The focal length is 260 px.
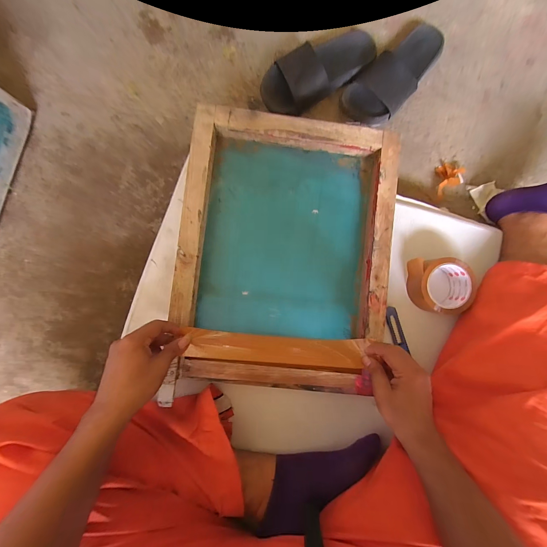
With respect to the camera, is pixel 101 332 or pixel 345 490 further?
pixel 101 332

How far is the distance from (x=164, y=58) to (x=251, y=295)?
540mm

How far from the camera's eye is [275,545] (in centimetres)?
37.8

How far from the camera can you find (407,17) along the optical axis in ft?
1.931

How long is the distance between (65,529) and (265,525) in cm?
26.8

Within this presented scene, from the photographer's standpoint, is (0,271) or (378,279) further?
(0,271)

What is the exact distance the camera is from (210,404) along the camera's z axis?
0.421m

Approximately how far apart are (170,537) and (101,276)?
1.449 ft

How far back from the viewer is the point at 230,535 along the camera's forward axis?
0.377 meters

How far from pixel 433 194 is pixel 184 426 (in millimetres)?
664

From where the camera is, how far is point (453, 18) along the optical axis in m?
0.591

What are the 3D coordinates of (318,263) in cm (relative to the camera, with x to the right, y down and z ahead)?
(8.5, -1.8, 49.3)

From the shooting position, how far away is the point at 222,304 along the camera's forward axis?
0.478 m

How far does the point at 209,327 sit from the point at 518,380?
0.480 meters

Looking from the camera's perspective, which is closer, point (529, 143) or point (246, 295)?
point (246, 295)

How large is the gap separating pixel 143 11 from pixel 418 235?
73.6 centimetres

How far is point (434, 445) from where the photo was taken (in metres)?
0.326

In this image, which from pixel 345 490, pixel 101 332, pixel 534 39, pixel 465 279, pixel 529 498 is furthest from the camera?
pixel 534 39

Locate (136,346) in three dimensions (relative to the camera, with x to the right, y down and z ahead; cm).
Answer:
(-17.7, 9.5, 33.5)

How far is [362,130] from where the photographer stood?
0.467 m

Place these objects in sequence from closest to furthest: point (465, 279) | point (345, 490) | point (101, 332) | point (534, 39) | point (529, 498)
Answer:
point (529, 498)
point (345, 490)
point (465, 279)
point (101, 332)
point (534, 39)

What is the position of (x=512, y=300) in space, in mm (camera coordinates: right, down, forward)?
(394, 44, 428)

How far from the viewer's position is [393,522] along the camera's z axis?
14.16 inches
